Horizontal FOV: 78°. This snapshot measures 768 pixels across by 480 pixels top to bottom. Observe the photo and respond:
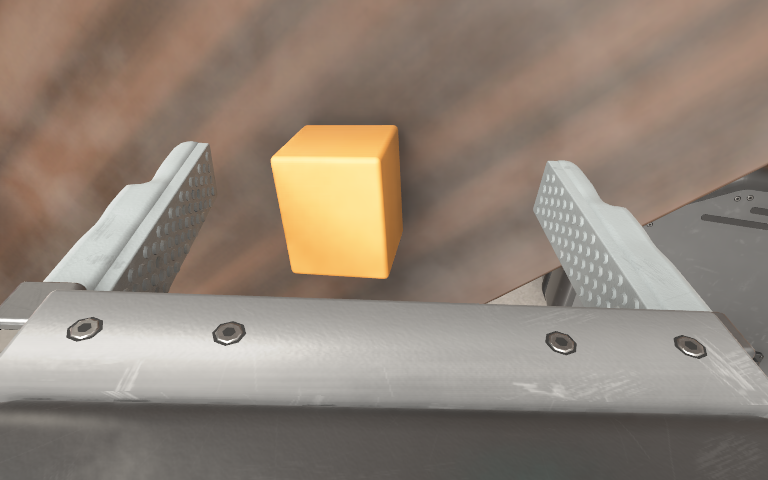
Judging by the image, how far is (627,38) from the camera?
0.160 meters

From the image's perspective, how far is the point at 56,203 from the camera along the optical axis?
0.810 feet

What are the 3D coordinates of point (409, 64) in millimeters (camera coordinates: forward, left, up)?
(178, -10, 65)

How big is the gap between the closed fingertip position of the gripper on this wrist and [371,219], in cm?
1.7

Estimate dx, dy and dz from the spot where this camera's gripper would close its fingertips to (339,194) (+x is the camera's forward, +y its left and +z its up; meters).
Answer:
(0.006, 0.014, -0.005)

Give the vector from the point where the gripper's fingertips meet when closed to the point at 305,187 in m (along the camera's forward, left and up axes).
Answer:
(0.007, 0.026, -0.003)

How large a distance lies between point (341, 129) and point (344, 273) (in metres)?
0.057

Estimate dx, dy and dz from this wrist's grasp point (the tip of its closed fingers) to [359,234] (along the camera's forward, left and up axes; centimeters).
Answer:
(1.3, 0.8, -1.9)

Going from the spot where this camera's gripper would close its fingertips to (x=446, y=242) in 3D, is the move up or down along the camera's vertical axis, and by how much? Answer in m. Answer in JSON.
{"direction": "down", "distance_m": 0.022}

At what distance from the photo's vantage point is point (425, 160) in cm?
19.6

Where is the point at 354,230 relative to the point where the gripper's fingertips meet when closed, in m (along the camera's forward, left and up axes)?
(0.013, 0.009, -0.018)

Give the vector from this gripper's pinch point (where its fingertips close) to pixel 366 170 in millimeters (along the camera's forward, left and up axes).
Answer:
(-1, 4, 2)

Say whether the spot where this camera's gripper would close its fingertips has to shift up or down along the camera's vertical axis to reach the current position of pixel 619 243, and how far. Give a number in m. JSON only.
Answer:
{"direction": "down", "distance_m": 0.022}

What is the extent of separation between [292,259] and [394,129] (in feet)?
0.212

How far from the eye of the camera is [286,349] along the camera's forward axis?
69mm

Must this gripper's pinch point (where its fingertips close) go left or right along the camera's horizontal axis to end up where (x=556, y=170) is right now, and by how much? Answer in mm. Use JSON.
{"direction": "right", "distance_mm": 57}

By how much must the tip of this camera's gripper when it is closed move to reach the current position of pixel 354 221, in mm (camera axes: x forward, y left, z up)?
(11, 9, -14)

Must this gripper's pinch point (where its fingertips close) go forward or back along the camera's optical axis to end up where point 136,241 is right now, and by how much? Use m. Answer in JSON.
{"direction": "back", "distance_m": 0.054}

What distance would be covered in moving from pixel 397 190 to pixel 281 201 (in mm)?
48

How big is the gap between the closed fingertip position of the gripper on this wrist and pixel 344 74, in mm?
50
